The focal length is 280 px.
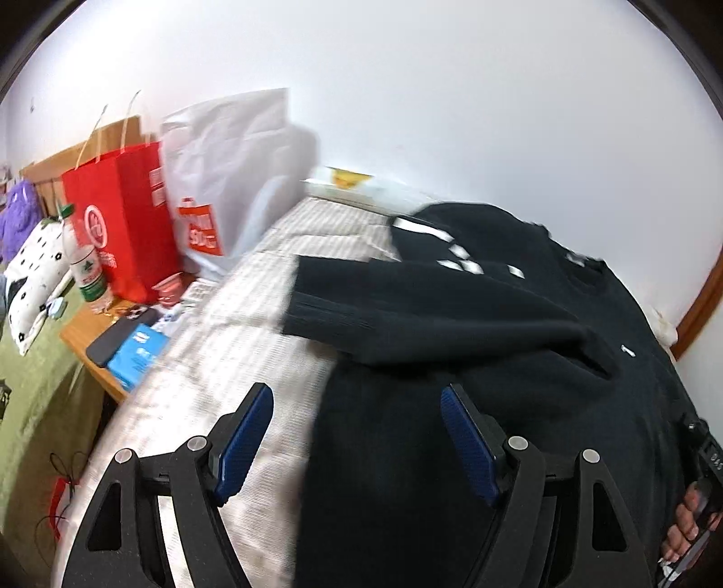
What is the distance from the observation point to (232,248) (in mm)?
387

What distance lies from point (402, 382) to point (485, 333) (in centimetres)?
6.0

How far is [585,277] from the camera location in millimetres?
330

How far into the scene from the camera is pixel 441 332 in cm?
15.4

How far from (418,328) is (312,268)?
85 mm

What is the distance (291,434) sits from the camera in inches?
5.97

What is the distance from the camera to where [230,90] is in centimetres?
32.7

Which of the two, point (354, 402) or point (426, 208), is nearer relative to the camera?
point (354, 402)

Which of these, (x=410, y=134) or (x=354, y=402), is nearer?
(x=354, y=402)

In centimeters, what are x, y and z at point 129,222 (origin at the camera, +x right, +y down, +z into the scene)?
(-33.5, -13.3, 29.1)

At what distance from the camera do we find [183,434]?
0.435 feet

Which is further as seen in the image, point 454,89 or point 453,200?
point 453,200

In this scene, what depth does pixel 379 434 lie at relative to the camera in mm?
145

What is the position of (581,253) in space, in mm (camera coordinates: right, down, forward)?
(412, -107, 374)

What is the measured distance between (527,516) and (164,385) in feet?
0.67

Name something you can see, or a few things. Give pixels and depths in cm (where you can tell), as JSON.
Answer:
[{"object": "red paper bag", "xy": [122, 217]}, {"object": "wooden side table", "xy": [77, 331]}, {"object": "white bag", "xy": [226, 181], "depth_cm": 32.1}]

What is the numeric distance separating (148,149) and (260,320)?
35.5 centimetres

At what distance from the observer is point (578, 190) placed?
31.2cm
